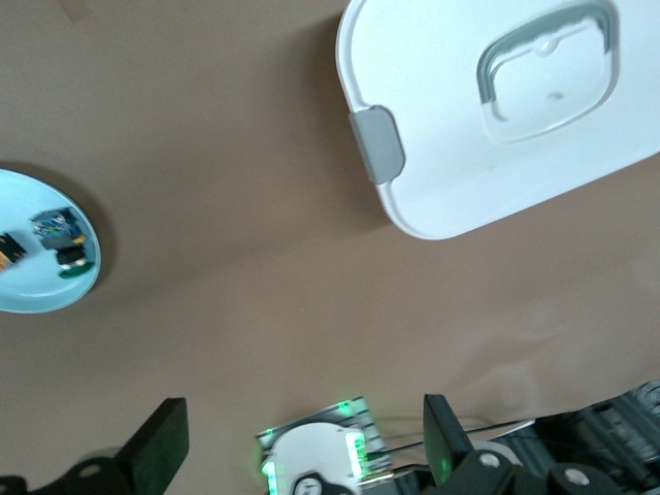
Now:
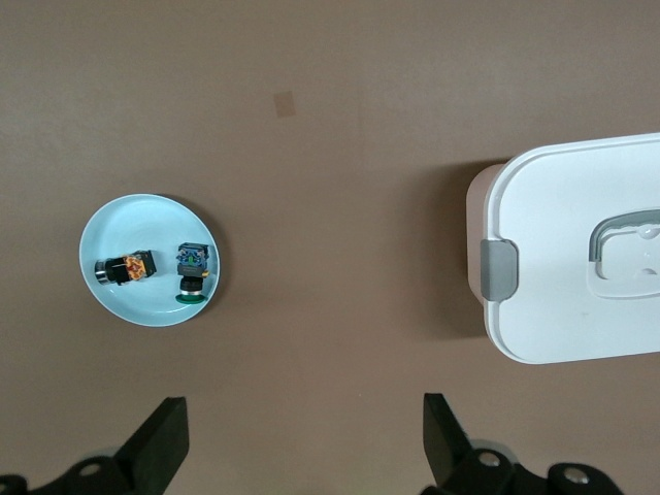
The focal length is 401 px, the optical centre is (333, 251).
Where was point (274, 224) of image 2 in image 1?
[134, 160]
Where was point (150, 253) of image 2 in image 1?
[7, 235]
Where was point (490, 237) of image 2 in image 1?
[356, 108]
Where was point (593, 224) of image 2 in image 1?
[476, 55]
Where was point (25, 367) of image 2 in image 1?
out of view
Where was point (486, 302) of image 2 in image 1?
[377, 186]
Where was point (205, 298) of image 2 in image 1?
[95, 264]
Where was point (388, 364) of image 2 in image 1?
[319, 271]
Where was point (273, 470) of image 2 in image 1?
[245, 399]
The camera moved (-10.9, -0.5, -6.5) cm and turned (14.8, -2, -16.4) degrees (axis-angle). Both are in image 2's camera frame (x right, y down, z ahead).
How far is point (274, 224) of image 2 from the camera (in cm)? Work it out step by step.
In image 1: (134, 160)
Lens distortion: small
Without the rotation = (134, 160) rotated by (-14.8, 2, 16.4) degrees = (176, 217)
Parallax in x = 176 − 274 = -98 px
Pixels from centre = 176 − 333 = -157 px
Depth = (focal length × move right − pixels from centre × move ahead) / parallax = (401 × (-10.9) − (-157) × (-6.5)) / (-98) = (-4370.9 − 1020.5) / (-98) = -5391.4 / (-98) = 55.0 cm
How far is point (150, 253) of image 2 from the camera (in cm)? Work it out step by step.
In image 1: (7, 235)
Lens distortion: small
Without the rotation = (7, 235) rotated by (-14.8, 2, 16.4) degrees = (34, 250)
Parallax in x = 34 − 150 = -116 px
Pixels from centre = 34 − 333 = -299 px
Depth = (focal length × move right − pixels from centre × move ahead) / parallax = (401 × (-10.9) − (-299) × (-6.5)) / (-116) = (-4370.9 − 1943.5) / (-116) = -6314.4 / (-116) = 54.4 cm
